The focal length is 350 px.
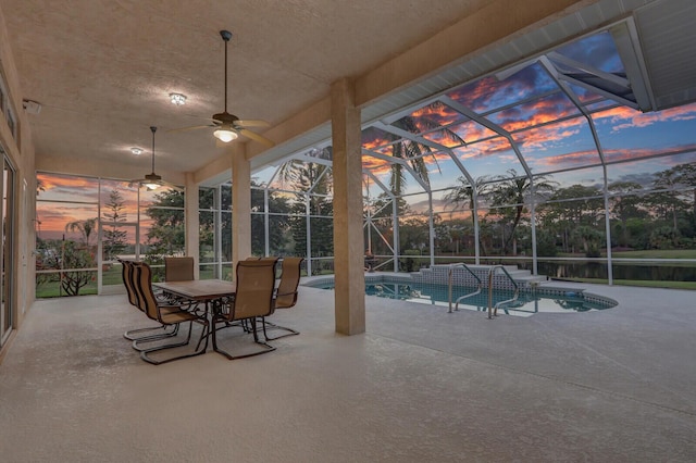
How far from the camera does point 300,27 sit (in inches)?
134

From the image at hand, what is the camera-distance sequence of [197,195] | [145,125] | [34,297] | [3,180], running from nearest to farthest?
[3,180]
[145,125]
[34,297]
[197,195]

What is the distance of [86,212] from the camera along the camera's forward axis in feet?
28.1

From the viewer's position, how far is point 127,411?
94.3 inches

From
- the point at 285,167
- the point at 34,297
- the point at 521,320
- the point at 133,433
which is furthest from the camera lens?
the point at 285,167

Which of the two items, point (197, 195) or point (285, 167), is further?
point (285, 167)

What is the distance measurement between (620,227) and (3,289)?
1257 centimetres

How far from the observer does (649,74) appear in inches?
211

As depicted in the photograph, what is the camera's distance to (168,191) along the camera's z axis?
9836mm

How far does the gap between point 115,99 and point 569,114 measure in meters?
8.49

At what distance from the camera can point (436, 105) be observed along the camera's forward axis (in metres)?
8.05

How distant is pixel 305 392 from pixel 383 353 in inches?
46.5

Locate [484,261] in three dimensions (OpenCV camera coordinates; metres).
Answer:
(4.27, 0.94, 10.95)

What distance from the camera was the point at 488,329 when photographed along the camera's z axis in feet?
14.8

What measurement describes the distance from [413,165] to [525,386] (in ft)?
30.2

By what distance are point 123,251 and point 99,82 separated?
5.84 metres

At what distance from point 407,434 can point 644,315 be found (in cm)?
495

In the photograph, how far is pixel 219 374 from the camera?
3105 mm

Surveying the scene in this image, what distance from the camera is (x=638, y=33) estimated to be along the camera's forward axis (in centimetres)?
416

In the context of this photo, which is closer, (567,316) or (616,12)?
(616,12)

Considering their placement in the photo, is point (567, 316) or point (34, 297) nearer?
point (567, 316)

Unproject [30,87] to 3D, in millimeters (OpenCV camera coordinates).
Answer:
(-4168, -1894, 4602)

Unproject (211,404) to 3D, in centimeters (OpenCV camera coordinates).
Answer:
(-97, 123, 248)
